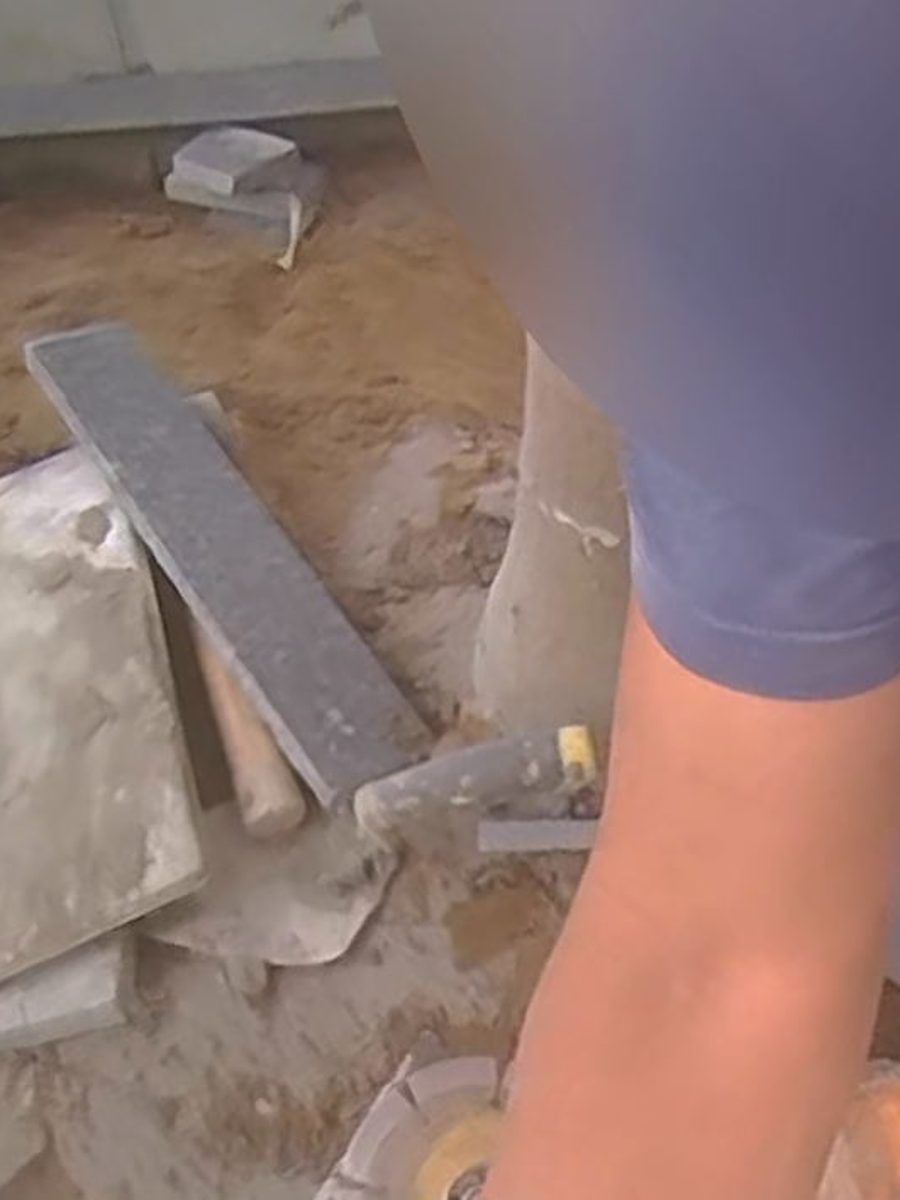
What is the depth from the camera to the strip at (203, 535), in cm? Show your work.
Opposite edges: (69, 331), (382, 777)
True size parallel to the image plane ≈ 33.1 cm
Size in the image = √((382 - 69)² + (777 - 331)²) = 545 px
Focal length ≈ 1200 px
Depth = focal length × true size / size in the image = 1200 × 33.1 / 545 = 72.9 cm
